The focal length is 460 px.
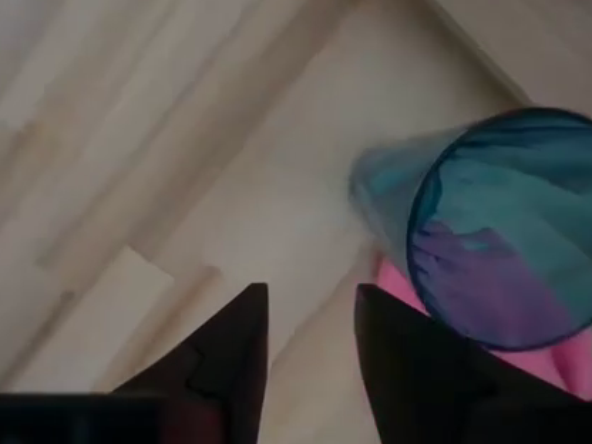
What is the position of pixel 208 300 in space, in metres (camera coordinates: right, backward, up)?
(-0.063, -0.326, -0.056)

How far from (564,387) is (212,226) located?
0.280m

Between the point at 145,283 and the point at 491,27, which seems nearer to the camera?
the point at 491,27

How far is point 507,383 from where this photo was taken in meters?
0.063

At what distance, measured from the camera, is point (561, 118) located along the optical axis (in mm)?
174

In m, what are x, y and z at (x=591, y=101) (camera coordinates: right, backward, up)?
(0.178, -0.285, 0.072)

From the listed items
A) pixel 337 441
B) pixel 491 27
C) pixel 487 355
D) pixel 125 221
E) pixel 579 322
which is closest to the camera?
pixel 487 355

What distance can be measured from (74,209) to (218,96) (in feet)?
0.406

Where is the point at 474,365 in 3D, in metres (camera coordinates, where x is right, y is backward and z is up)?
(0.026, -0.068, -0.021)

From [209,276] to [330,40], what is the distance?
18.0 centimetres

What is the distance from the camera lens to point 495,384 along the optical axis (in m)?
0.062

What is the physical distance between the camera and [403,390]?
0.079 metres

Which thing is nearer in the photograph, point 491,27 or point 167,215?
point 491,27

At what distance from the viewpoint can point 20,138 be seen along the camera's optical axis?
0.962ft

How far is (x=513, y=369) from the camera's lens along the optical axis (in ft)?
0.219

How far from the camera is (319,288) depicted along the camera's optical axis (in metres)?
0.334

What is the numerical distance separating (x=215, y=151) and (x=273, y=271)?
3.65 inches

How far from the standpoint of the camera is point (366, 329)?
0.319 ft

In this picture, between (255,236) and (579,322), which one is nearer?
(579,322)

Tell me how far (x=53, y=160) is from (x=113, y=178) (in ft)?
0.132

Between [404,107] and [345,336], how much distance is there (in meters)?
0.169

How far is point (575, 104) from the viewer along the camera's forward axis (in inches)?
11.22

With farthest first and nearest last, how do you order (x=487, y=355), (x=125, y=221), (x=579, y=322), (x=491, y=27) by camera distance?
(x=125, y=221) → (x=491, y=27) → (x=579, y=322) → (x=487, y=355)
